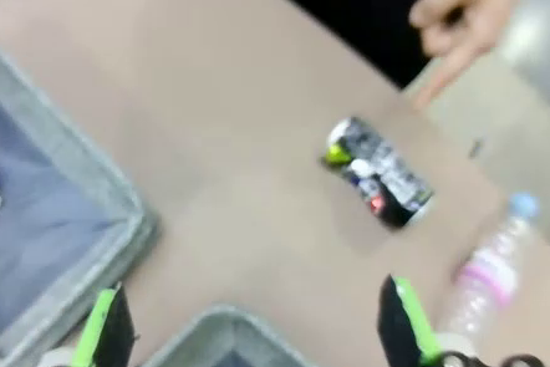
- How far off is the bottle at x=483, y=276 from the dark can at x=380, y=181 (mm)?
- That's roughly 134 mm.
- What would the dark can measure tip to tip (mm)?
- Approximately 108 mm.
